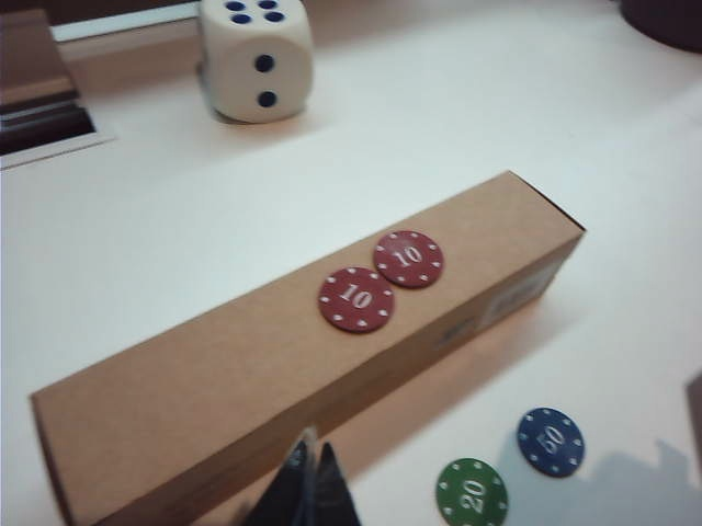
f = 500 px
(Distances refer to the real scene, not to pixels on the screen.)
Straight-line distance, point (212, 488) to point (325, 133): 29.8 centimetres.
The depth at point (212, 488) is 22.6 centimetres.
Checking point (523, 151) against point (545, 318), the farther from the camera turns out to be point (523, 151).
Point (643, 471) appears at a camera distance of 28.2 centimetres.
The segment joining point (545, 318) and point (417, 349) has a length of 12.0 centimetres.
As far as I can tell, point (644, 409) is 30.6 centimetres from the camera.
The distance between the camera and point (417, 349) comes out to 26.5 centimetres.
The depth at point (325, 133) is 43.0 centimetres.
